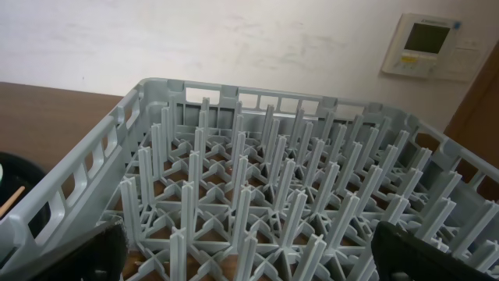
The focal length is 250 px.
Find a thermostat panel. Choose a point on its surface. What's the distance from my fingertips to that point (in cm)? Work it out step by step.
Where the fingertips would meet: pixel (246, 232), depth ≈ 9.5 cm
Thermostat panel: pixel (428, 45), depth ≈ 56.6 cm
Forward = object depth − fingertip depth = 56.6 − 9.5 = 47.1 cm
Right of the fingertips ≈ 41.0 cm
Down from the fingertips ≈ -24.8 cm
Total distance = √(forward² + right² + down²) = √(47.1² + 41.0² + (-24.8)²) = 67.2 cm
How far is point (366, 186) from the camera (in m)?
0.330
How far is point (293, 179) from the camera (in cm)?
39.6
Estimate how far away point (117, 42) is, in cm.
54.8
